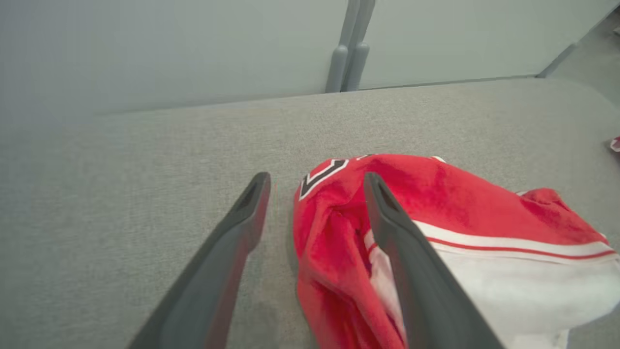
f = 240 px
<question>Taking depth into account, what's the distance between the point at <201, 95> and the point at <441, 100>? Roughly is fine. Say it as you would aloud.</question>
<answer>five hundred nine millimetres</answer>
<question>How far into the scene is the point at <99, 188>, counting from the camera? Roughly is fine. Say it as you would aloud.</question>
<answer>one hundred ninety-two millimetres</answer>
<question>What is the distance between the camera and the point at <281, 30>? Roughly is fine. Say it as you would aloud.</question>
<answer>five hundred nine millimetres</answer>
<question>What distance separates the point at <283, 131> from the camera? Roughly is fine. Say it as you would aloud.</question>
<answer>two hundred fifty-five millimetres</answer>
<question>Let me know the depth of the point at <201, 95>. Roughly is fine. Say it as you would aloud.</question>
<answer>five hundred sixty-three millimetres</answer>
